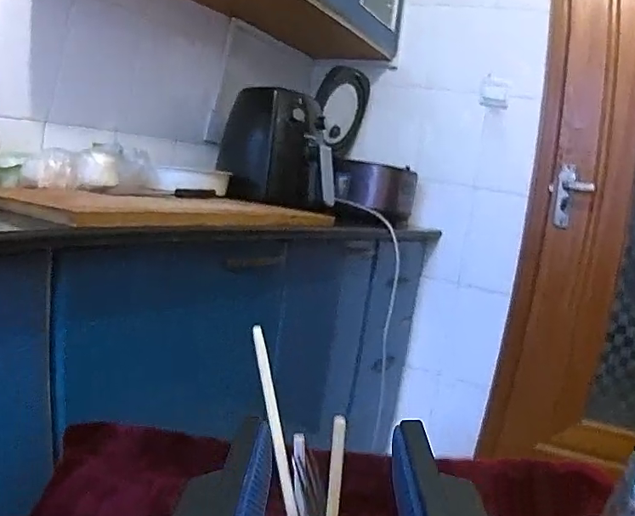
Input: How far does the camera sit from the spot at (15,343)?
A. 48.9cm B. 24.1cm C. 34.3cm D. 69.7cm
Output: A.
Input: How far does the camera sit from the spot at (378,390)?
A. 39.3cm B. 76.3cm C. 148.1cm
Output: C.
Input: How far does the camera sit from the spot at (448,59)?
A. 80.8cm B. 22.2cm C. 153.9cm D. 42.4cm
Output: C.
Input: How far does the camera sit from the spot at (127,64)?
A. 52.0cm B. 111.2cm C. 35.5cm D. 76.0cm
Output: B.
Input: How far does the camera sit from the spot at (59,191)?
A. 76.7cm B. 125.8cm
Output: A.
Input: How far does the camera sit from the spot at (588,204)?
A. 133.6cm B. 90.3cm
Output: A.
